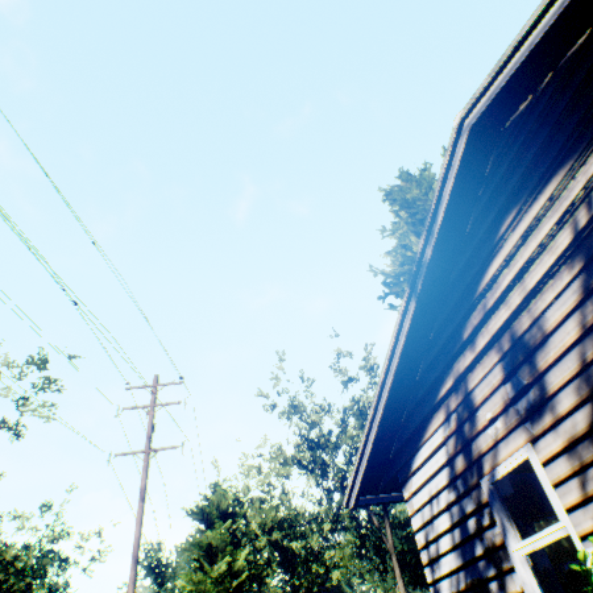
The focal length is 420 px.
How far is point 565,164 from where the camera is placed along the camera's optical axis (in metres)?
4.01

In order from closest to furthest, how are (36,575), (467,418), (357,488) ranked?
1. (467,418)
2. (357,488)
3. (36,575)

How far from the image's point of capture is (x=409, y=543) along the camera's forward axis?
151 ft

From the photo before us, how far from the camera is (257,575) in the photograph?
57477 millimetres

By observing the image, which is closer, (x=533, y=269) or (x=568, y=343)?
(x=568, y=343)

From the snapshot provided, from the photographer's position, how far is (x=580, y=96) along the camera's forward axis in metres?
3.88

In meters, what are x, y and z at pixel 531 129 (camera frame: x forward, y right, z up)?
(4.49, 2.65, 1.87)

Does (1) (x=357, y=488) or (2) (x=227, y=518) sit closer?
(1) (x=357, y=488)

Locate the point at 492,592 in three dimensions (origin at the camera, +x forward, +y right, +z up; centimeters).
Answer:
(473, 230, -345)

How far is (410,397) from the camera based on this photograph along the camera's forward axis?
6.80 meters

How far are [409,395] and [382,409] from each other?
52cm

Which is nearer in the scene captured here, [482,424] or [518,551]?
[518,551]

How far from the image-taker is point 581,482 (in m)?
3.66

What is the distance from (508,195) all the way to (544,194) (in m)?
0.57

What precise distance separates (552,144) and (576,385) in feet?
8.14

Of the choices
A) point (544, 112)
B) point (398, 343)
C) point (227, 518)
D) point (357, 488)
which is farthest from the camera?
point (227, 518)

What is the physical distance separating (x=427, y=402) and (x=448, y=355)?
3.06 ft

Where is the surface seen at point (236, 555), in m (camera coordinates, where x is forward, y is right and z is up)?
(32.36, -4.31, -19.48)

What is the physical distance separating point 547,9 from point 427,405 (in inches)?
198

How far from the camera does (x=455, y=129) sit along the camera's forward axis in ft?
16.1

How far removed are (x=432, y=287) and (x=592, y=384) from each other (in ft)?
8.44

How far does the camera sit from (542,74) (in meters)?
4.27

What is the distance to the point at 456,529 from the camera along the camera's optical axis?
17.8ft
